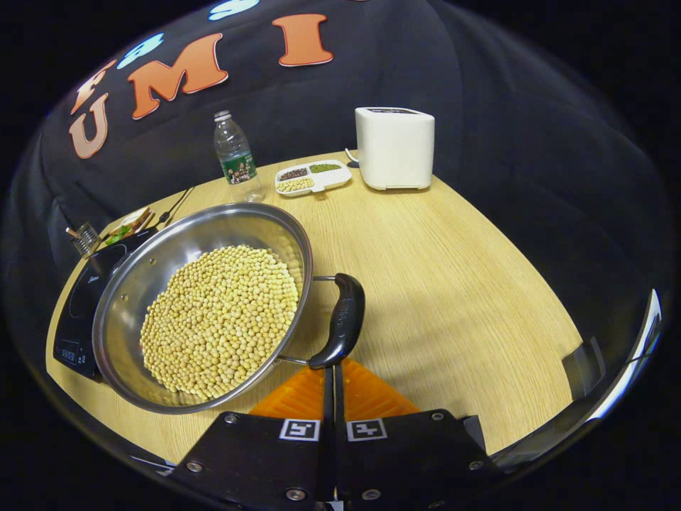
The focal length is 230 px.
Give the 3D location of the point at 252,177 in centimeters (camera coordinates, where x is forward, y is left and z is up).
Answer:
(37.0, 15.8, 16.2)

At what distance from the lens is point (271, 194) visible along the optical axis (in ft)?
1.403

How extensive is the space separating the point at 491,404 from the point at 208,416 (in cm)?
24.0

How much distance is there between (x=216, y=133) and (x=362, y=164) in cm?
27.6

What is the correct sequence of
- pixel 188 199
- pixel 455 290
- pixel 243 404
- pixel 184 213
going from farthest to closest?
pixel 188 199 > pixel 184 213 > pixel 455 290 > pixel 243 404

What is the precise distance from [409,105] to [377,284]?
2.273 feet

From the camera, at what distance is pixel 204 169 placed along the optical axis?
59.6cm

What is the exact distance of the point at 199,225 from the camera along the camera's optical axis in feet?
0.908

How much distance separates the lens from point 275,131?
1.893ft

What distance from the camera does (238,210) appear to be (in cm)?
27.3

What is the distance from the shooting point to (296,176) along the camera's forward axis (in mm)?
460

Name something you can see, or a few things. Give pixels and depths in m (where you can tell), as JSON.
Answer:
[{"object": "wooden table", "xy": [444, 284], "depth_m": 0.215}, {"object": "steel pot", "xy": [160, 262], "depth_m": 0.248}, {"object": "water bottle", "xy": [237, 159]}, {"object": "white toaster", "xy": [394, 147], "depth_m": 0.312}, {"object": "black induction cooktop", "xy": [77, 312]}]

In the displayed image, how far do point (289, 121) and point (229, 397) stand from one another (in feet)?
2.403

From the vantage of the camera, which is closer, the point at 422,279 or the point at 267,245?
the point at 422,279

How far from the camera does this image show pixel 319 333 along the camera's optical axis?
0.630 feet

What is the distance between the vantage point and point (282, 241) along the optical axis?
0.834 feet

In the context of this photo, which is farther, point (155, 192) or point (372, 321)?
point (155, 192)

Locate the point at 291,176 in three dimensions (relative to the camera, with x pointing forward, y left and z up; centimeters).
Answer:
(46.3, 10.5, 19.8)
